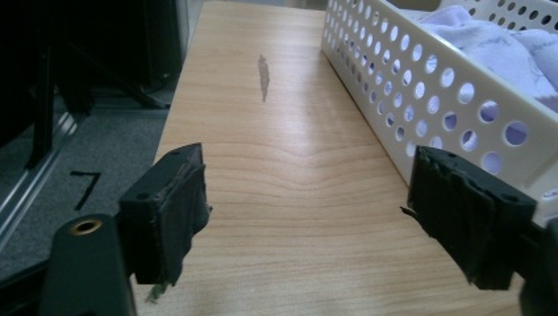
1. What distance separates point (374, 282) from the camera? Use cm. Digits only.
12.9
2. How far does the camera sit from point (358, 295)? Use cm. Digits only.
12.3
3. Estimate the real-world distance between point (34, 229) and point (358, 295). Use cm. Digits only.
99.6
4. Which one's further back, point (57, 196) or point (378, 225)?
point (57, 196)
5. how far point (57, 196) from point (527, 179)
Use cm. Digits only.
111.2
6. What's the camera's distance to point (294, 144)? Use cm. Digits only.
19.6
